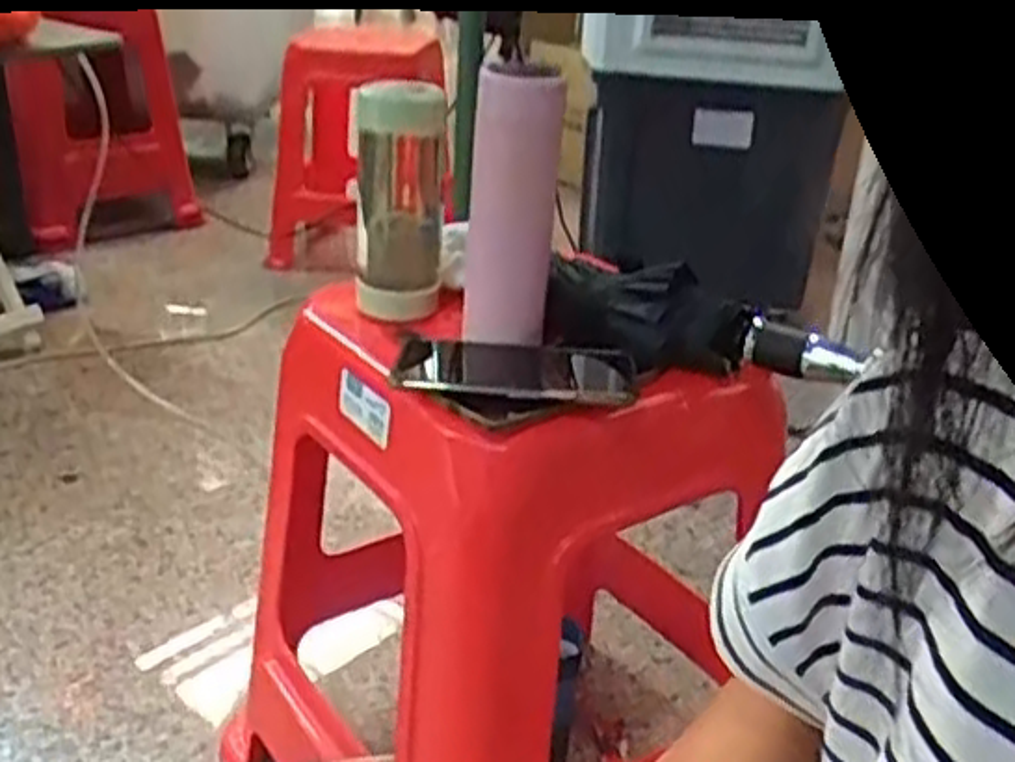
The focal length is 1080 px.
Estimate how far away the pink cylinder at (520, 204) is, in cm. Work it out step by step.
Edge pixels: (523, 64), (501, 343)
Actual span ≈ 19.5 cm
Span in pixels = √((523 − 501)² + (343 − 64)²) = 280 px
Distance = focal length × actual span / span in pixels = 1080 × 19.5 / 280 = 75.2 cm
